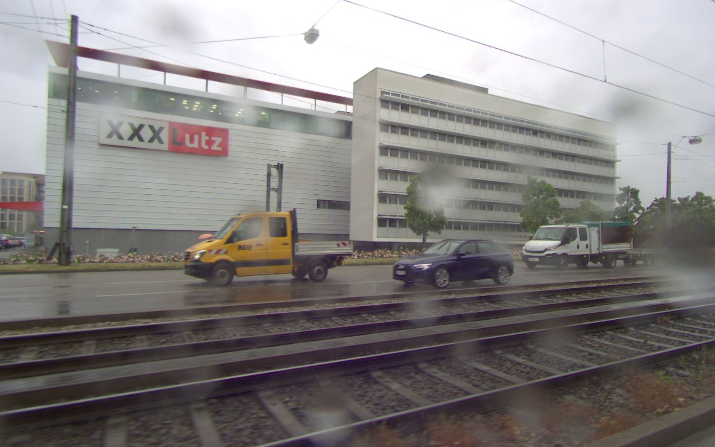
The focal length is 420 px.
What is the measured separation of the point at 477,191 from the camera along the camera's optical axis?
235 ft

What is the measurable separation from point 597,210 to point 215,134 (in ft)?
193

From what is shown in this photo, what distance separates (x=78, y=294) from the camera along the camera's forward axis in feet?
32.5

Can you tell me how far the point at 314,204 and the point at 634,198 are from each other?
48.4 meters

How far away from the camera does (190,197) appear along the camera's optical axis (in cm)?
6581

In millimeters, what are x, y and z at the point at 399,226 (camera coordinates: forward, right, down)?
(64165, 6441, 408)

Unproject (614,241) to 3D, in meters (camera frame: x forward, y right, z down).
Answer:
(22.84, 13.85, 0.92)

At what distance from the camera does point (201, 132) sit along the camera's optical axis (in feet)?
217

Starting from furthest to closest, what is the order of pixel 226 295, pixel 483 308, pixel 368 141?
pixel 368 141 > pixel 226 295 > pixel 483 308

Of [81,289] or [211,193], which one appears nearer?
[81,289]

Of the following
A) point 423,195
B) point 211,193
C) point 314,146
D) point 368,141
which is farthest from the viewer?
point 314,146

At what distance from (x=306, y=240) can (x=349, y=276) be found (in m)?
2.03

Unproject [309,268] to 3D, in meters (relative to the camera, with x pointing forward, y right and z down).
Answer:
(15.92, -1.81, 1.64)

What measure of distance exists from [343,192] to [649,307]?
70.0 meters

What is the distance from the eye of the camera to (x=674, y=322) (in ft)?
25.8

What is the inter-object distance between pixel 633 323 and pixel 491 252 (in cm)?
615

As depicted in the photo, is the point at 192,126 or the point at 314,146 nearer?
the point at 192,126

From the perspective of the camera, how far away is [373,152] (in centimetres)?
6204

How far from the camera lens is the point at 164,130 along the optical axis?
6359cm

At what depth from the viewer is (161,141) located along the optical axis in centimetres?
6340

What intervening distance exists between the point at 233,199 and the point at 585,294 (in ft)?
209

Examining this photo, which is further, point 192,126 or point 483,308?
point 192,126

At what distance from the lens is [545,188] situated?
3841 cm
